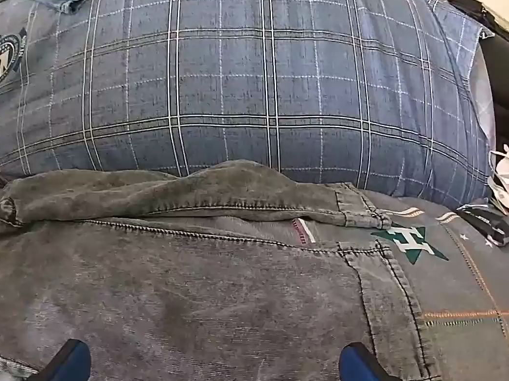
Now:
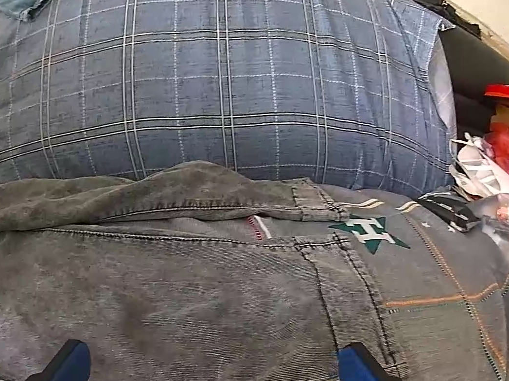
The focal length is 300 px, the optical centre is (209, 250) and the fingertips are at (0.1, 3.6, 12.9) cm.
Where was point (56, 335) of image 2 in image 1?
[94, 328]
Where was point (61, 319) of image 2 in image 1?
[101, 312]
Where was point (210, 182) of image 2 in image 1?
[255, 182]
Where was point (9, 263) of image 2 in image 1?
[48, 252]
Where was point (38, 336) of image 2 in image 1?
[75, 328]
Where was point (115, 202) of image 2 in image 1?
[159, 197]
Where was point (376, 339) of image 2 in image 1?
[412, 350]
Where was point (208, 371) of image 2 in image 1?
[248, 373]
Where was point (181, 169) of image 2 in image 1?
[226, 168]
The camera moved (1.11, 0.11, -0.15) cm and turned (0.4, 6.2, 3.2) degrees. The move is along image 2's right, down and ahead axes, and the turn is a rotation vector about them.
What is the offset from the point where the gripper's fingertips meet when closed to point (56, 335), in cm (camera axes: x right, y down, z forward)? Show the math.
Match in image 1: (94, 328)
Lens distortion: too large to triangulate
Depth by eye ≈ 20.2 cm
Right of the camera ≈ -11.8 cm
Down from the camera ≈ 6.6 cm
From the fingertips = (right, down, depth) - fingertips = (-11.8, 6.6, 20.2) - (0.1, 3.6, 12.9) = (-11.9, 3.0, 7.3) cm
Between the fingers? no
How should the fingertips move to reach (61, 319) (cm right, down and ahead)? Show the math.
Match in image 1: (101, 312)
Lens distortion: too large to triangulate
Depth by eye ≈ 21.3 cm
Right of the camera ≈ -11.8 cm
Down from the camera ≈ 5.5 cm
From the fingertips = (right, down, depth) - fingertips = (-11.8, 5.5, 21.3) - (0.1, 3.6, 12.9) = (-11.9, 1.9, 8.4) cm
Between the fingers? no
